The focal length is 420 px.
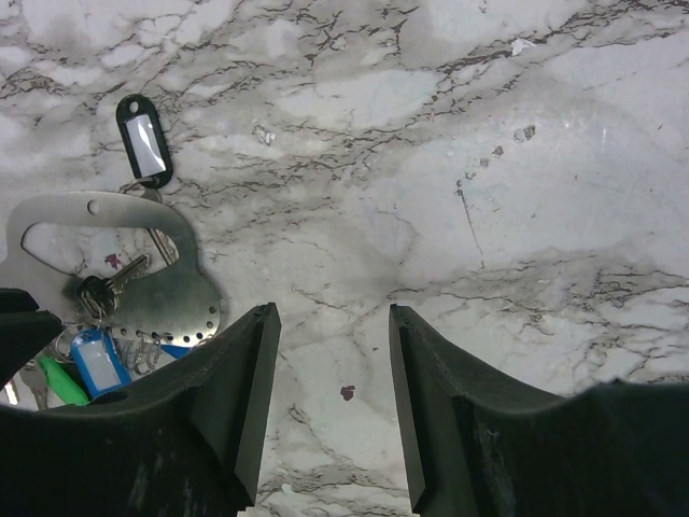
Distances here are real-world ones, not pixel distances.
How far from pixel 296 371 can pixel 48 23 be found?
22.5 cm

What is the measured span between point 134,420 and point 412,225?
0.17 metres

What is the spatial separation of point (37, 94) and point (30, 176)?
0.04 metres

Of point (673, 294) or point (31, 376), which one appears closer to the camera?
point (673, 294)

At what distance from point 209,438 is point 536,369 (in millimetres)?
178

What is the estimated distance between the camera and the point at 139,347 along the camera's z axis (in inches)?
9.77

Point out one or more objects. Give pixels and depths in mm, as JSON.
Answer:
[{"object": "plate", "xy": [118, 252], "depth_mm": 238}]

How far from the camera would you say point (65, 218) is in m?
0.24

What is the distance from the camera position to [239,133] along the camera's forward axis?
0.694 ft

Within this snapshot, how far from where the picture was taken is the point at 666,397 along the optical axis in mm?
32

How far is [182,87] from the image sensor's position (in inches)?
8.35

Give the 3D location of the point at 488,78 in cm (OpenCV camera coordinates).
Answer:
(6.3, -8.2, 18.7)

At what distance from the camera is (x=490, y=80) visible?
0.19 meters

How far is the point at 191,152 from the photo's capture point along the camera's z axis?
21.8 centimetres

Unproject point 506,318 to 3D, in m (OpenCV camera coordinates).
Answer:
(0.078, 0.028, 0.207)

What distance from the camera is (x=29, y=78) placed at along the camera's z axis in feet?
0.74

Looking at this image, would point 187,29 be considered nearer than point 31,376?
Yes
